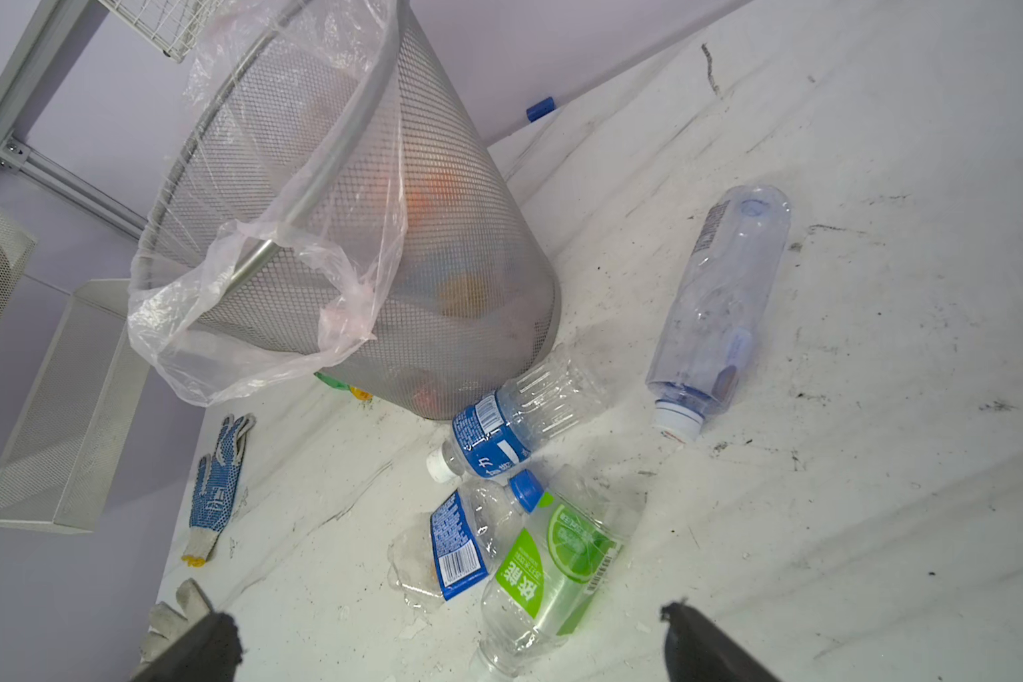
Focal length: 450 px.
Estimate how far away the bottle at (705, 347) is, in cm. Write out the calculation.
Physical size ~ 18.3 cm
Opposite edges: (675, 438), (759, 185)
Size in pixels = sqrt((759 - 675)**2 + (438 - 185)**2) = 267 px
Depth = focal length * physical size / size in pixels = 450 * 18.3 / 267 = 30.8 cm
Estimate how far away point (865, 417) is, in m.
0.285
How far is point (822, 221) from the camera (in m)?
0.338
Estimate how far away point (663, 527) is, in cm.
32.7
